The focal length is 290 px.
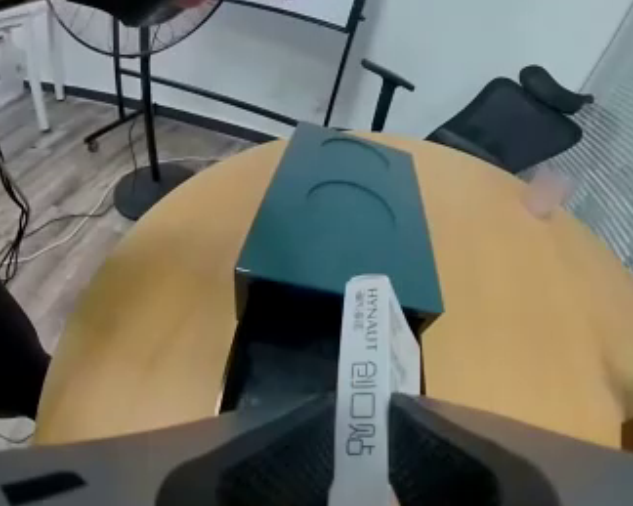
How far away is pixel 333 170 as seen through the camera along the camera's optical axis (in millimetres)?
286

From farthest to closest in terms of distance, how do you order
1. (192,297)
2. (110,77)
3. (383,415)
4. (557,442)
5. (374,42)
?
(110,77)
(374,42)
(192,297)
(383,415)
(557,442)

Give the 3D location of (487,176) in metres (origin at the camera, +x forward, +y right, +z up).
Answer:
(0.537, 0.352, 0.161)

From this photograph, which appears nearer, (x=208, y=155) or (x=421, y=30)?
(x=421, y=30)

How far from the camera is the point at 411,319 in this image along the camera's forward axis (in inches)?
8.27

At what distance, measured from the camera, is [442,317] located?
27.8cm

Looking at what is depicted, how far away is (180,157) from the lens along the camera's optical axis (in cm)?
157.0

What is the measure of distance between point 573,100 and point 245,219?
1237mm

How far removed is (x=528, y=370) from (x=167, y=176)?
1.531 meters

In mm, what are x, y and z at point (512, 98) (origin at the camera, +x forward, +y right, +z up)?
(965, 794, 649)

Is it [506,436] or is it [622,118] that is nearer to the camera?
[506,436]

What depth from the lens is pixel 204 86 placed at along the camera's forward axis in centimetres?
158.0

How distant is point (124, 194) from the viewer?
1253mm

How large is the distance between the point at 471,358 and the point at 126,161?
1804mm

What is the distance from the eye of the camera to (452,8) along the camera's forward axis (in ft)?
3.134

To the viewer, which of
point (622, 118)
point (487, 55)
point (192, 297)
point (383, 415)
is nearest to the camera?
point (383, 415)

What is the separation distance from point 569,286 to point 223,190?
519mm

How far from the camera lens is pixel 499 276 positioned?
339mm

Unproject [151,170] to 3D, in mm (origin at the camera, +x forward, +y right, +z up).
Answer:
(1267, -763, 369)

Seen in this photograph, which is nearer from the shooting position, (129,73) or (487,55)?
(487,55)

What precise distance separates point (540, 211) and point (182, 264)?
60.0 centimetres

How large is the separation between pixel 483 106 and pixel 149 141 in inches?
56.89

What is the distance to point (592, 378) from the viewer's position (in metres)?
0.254
